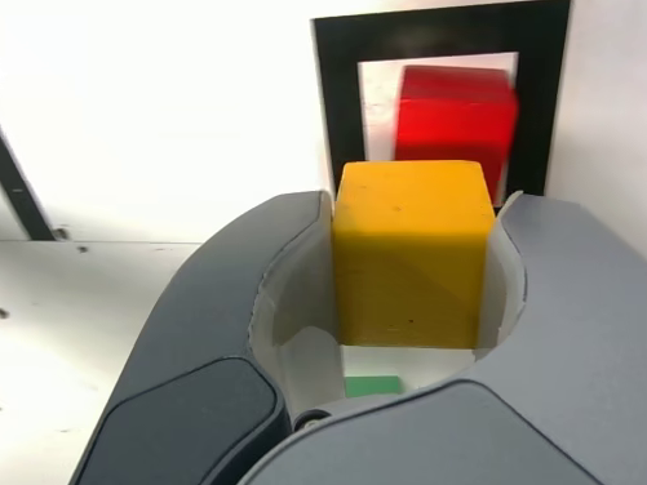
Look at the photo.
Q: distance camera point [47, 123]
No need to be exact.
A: Its depth is about 0.25 metres.
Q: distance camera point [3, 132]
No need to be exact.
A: Its depth is about 0.26 metres.
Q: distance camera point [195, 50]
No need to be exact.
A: Its depth is about 0.22 metres.
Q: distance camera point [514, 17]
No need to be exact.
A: Its depth is about 0.19 metres.
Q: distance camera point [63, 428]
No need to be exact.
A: Its depth is about 0.43 metres.
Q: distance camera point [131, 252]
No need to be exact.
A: Its depth is about 0.29 metres.
